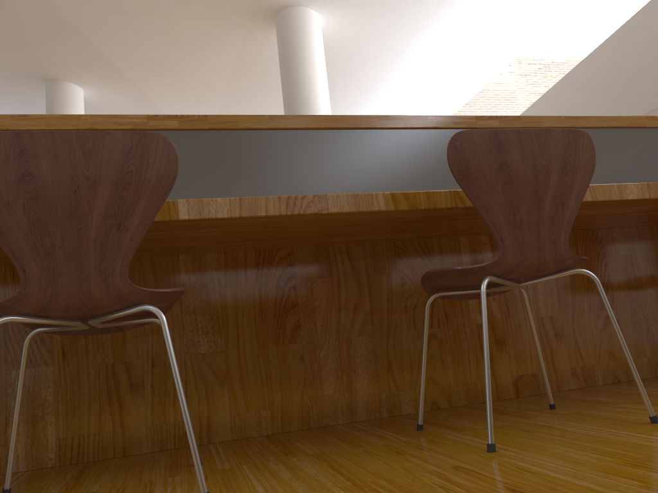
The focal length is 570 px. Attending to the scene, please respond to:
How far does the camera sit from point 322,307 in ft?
5.90

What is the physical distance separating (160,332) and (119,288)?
632 millimetres

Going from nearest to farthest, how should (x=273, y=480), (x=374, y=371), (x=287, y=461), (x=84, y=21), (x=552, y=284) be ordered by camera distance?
(x=273, y=480) → (x=287, y=461) → (x=374, y=371) → (x=552, y=284) → (x=84, y=21)

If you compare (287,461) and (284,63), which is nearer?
(287,461)

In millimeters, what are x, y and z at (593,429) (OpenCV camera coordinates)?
(583, 404, 1256)

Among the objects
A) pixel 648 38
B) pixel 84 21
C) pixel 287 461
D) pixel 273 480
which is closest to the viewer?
pixel 273 480

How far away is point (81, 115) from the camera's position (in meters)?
1.76

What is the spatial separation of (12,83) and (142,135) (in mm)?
7223

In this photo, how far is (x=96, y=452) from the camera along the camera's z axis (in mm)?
1560

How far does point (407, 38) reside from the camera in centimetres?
568

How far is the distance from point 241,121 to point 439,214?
0.76m

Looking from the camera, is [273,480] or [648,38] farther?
[648,38]

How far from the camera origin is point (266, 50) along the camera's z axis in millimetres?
5936

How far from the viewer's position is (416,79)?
21.3 ft

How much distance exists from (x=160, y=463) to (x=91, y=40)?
5520 mm

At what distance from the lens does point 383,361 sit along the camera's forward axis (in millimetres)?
1815

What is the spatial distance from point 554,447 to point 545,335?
0.91 metres

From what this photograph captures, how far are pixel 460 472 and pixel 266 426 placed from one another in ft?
2.65

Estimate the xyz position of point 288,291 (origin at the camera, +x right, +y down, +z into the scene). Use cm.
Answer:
(-13, 14, 178)

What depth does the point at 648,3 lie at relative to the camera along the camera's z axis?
141 inches

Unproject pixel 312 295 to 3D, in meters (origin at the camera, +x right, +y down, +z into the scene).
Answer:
(-0.05, 0.15, 1.80)

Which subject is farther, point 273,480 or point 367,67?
point 367,67

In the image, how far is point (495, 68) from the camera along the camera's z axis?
545 centimetres
